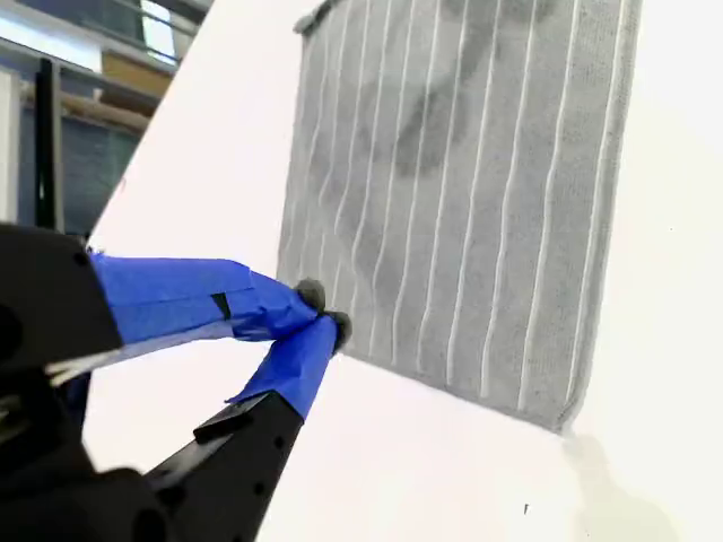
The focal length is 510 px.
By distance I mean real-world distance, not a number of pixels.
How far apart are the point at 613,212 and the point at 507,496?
149 millimetres

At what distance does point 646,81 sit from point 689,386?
0.449ft

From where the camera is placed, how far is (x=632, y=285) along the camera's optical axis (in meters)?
0.233

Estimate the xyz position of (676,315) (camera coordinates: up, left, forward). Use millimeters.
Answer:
(-20, -134, 221)

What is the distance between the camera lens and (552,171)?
258mm

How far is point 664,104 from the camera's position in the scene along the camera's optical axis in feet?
0.756

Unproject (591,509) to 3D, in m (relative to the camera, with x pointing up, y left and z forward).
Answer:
(-0.109, -0.103, 0.234)

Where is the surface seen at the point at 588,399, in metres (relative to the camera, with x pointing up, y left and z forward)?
(-0.060, -0.104, 0.239)

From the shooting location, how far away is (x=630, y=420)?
0.227m

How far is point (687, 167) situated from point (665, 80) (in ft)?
0.137

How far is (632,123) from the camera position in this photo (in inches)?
9.43

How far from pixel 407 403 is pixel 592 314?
0.117 meters

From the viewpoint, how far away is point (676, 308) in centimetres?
22.1

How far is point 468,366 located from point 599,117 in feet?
0.463

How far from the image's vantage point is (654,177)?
0.231 m

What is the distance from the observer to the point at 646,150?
0.769 ft

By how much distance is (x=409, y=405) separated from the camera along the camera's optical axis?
0.299 metres

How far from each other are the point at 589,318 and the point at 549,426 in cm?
5.6
